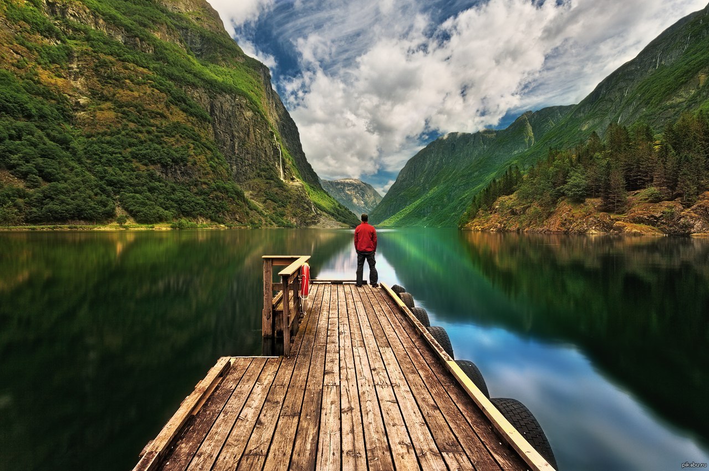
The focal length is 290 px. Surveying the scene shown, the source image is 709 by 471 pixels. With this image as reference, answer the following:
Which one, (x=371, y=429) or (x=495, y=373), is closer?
(x=371, y=429)

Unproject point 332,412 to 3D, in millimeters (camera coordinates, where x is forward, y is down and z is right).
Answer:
(3929, 2441, -308)

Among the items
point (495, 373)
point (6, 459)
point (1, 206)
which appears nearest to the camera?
point (6, 459)

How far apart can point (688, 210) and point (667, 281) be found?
161ft

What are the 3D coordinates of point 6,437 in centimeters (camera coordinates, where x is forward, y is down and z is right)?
(509, 361, -620)

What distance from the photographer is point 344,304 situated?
10.2 m

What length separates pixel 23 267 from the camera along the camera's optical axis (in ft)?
65.0

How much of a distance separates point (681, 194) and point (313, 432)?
246ft

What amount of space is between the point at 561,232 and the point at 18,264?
86830 millimetres

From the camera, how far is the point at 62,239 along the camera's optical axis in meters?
40.6

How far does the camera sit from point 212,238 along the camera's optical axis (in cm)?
5688

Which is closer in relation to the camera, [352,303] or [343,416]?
[343,416]

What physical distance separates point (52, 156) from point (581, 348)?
107536 millimetres

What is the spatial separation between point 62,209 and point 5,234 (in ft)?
70.4

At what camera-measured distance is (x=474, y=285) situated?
62.9 feet

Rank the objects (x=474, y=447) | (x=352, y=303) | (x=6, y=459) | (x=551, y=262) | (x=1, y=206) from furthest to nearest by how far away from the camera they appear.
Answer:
(x=1, y=206)
(x=551, y=262)
(x=352, y=303)
(x=6, y=459)
(x=474, y=447)

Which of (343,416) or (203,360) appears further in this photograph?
(203,360)

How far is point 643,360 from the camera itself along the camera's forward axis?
8451mm

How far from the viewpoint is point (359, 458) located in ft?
9.80

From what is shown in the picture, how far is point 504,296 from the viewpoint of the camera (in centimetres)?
1608

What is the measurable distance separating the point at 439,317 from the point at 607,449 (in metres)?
8.14

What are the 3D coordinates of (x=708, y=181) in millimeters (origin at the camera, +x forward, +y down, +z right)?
(47706, -9037, 59145)

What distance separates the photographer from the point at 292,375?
5.09 metres
